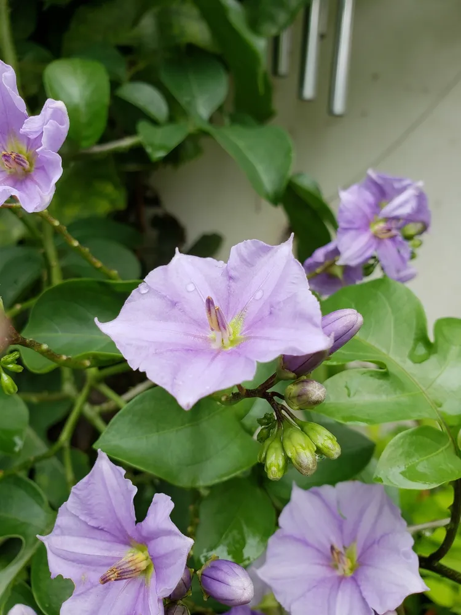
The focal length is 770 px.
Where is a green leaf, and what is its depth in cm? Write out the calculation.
Location: (179, 440)
Opposite edges: (107, 427), (256, 453)
Apparent size = √((256 - 107)² + (453 - 427)²) = 151 px
Real size ≈ 4.6 cm
Depth = focal length × real size / apparent size = 770 × 4.6 / 151 = 23.5 cm
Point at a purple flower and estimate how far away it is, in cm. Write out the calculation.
Location: (217, 320)
Opposite edges: (118, 347), (311, 294)
Apparent size = √((311 - 118)² + (347 - 294)²) = 200 px
Real size ≈ 5.3 cm
Depth = focal length × real size / apparent size = 770 × 5.3 / 200 = 20.4 cm
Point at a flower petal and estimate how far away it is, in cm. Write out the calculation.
Location: (165, 543)
Opposite edges: (156, 493), (171, 591)
Apparent size = √((171 - 156)² + (591 - 493)²) = 99 px
Real size ≈ 2.7 cm
Depth = focal length × real size / apparent size = 770 × 2.7 / 99 = 21.0 cm
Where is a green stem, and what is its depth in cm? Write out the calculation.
Location: (78, 246)
Opposite edges: (39, 211), (119, 279)
Apparent size = √((119 - 39)² + (279 - 211)²) = 105 px
Real size ≈ 3.5 cm
Depth = focal length × real size / apparent size = 770 × 3.5 / 105 = 25.7 cm
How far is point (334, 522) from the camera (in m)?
0.248
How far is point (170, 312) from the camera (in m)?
0.209
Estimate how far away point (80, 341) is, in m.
0.257
